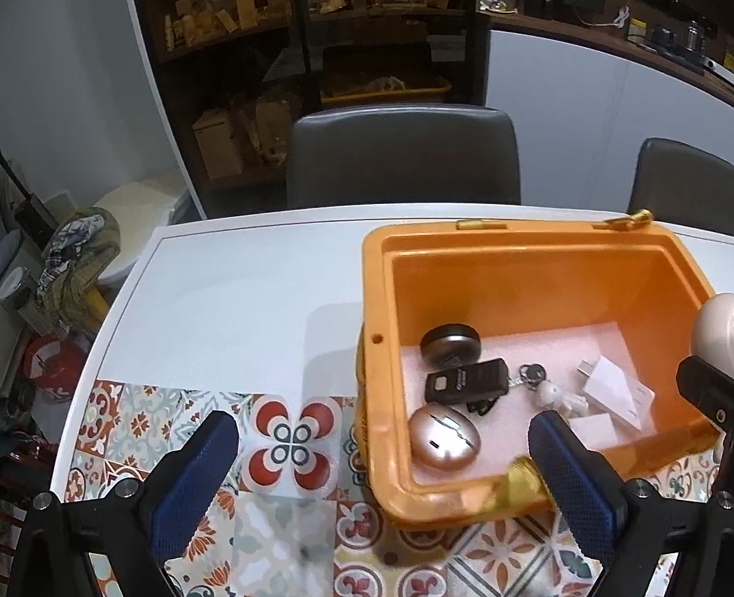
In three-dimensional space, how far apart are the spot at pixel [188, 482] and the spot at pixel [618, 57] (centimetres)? 105.4
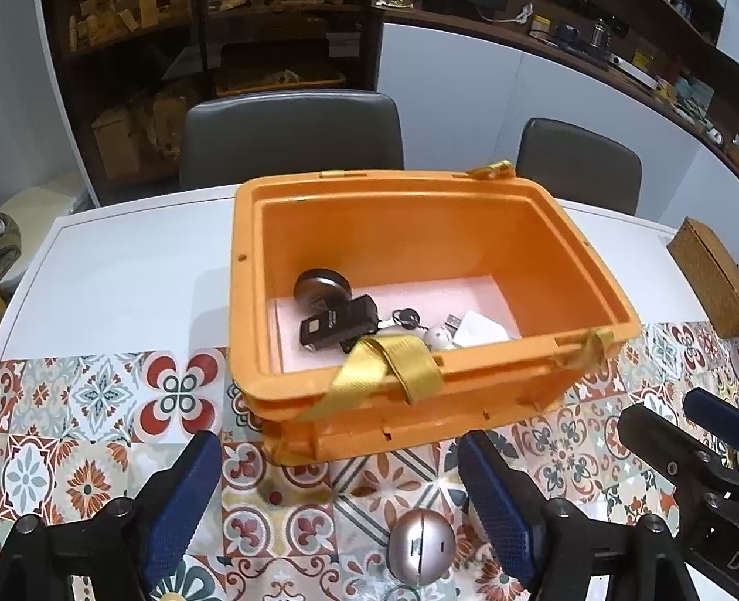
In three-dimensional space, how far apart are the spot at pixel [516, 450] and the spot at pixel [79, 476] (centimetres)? 41.9
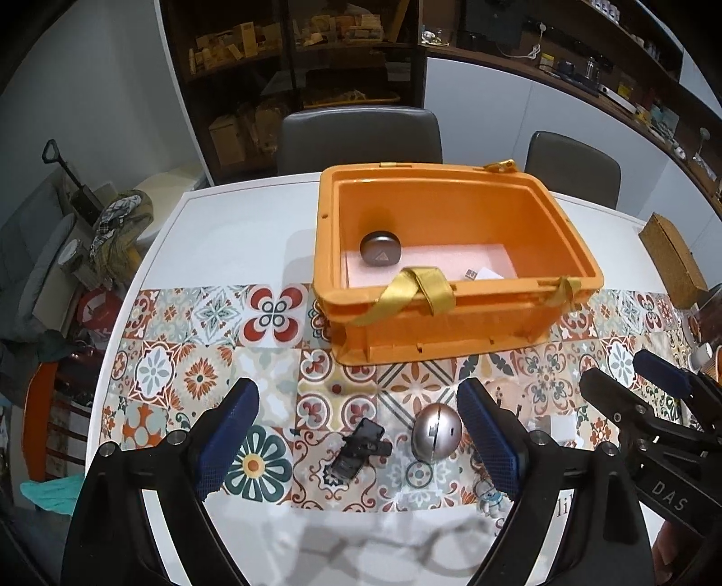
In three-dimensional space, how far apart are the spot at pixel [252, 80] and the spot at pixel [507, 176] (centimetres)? 145.3
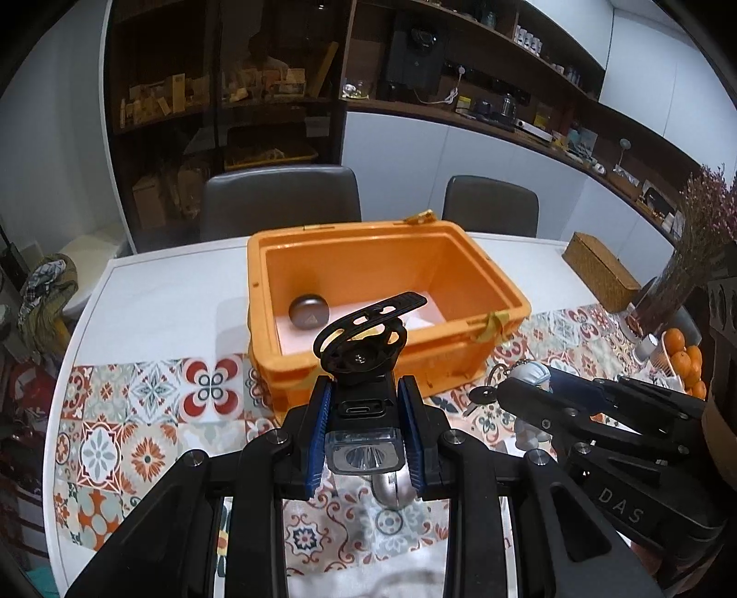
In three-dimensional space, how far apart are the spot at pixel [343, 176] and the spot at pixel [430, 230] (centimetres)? 33.3
